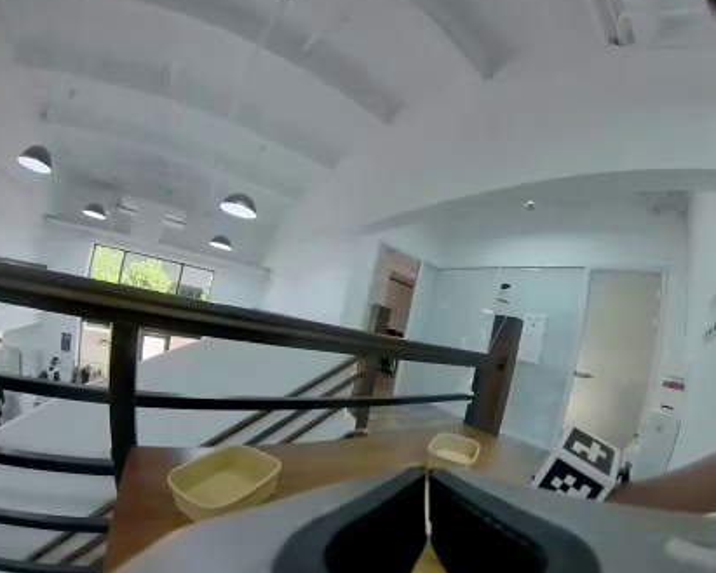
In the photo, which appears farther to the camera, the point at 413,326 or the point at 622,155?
the point at 413,326

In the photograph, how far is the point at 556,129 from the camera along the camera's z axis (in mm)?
1346

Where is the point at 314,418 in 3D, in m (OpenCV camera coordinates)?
(-0.432, 1.155, 2.196)

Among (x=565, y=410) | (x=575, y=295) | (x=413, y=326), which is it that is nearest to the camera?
(x=565, y=410)

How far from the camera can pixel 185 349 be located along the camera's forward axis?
1.809m

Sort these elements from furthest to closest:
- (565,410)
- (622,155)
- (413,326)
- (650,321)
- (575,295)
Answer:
(413,326), (575,295), (565,410), (650,321), (622,155)

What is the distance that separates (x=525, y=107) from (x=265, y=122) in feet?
11.304

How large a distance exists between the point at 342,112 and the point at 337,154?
0.955 metres

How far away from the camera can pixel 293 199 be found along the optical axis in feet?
18.314

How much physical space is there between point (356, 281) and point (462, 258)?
1.782 m

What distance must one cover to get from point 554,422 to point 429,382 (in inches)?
74.26

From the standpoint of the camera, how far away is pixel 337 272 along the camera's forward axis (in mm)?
3704

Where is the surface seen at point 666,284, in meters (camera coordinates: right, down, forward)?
(3.162, -0.213, 1.610)

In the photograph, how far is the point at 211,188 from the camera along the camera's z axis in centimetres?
533.8

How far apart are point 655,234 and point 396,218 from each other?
9.822ft

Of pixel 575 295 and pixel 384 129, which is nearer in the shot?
pixel 575 295

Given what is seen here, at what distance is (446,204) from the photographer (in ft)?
6.939

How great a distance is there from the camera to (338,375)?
2392 mm

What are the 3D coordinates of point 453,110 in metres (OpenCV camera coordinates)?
(0.823, -1.757, 2.295)

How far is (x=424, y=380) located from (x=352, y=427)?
5.792ft

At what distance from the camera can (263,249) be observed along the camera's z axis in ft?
22.091

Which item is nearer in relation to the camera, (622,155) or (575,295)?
(622,155)

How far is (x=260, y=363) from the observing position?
2068mm
